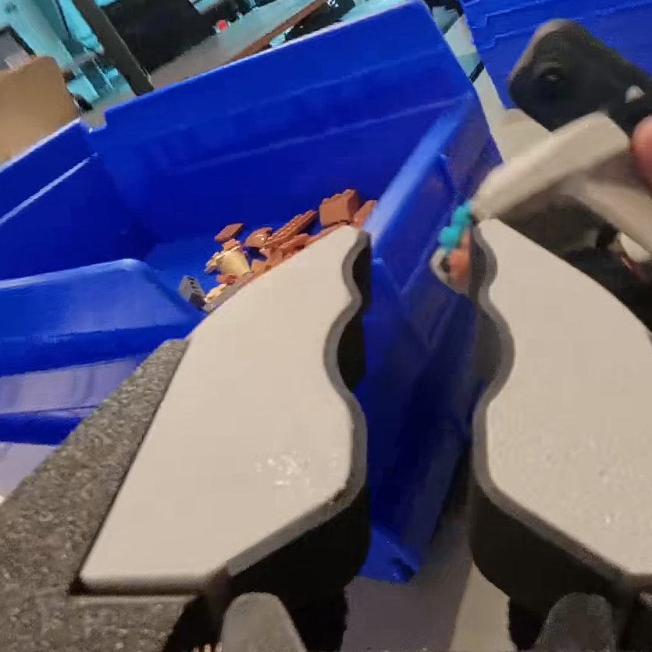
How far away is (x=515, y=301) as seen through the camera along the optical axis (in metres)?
0.10

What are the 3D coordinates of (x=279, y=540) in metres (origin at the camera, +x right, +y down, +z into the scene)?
(-0.004, 0.022, 0.070)

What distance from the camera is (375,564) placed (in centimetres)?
26.1

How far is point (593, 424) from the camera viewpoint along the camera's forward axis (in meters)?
0.08

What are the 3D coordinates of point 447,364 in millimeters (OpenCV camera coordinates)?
(56, 15, 272)

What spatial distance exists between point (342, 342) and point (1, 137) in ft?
6.63

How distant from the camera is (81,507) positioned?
7.7 centimetres

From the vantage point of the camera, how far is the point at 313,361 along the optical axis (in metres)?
0.09

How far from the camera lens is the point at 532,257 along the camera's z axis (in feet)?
0.35

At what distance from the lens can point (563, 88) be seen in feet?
0.87

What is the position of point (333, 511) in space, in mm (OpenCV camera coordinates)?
(2, 20, 72)

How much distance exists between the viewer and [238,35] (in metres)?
2.71

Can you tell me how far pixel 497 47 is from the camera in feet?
2.38
